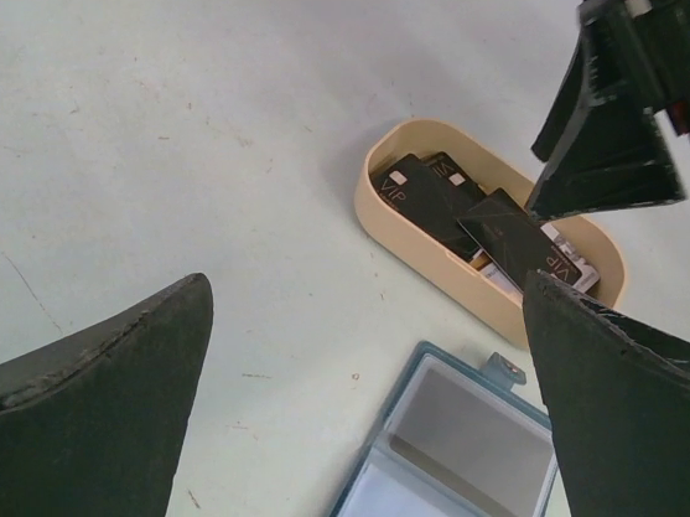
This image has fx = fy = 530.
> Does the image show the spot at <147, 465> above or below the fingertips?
Below.
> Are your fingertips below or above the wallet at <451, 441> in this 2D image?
Above.
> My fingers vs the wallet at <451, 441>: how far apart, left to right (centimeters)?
4.5 centimeters right.
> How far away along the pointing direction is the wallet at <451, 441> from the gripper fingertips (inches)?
Around 0.5 inches.
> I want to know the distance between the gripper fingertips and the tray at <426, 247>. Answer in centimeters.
Around 18.7 centimeters.
